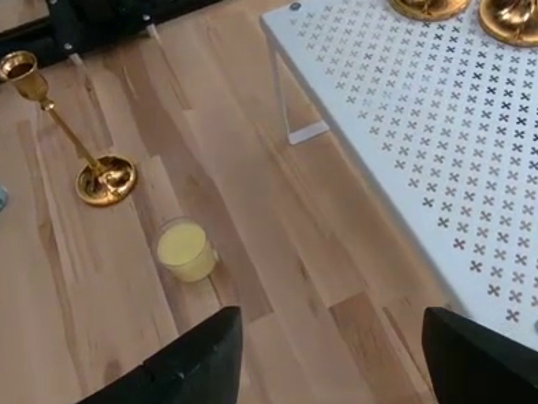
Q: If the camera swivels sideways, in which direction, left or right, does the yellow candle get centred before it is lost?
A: left
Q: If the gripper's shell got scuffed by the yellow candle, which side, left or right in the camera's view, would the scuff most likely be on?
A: left
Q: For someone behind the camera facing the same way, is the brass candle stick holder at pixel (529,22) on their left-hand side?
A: no
